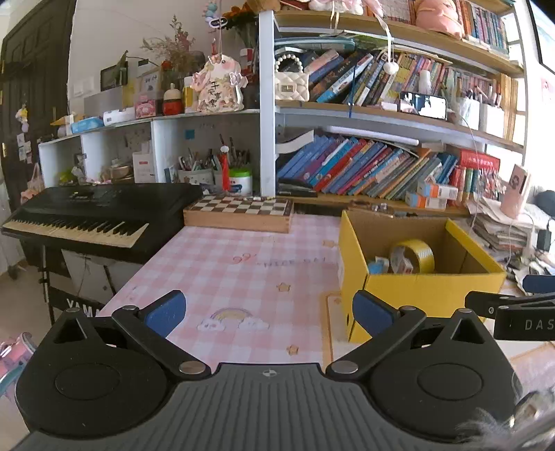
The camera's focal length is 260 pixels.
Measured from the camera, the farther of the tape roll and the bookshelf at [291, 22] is the bookshelf.
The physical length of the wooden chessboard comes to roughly 11.1 inches.
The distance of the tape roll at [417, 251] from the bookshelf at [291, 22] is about 28.7 inches.
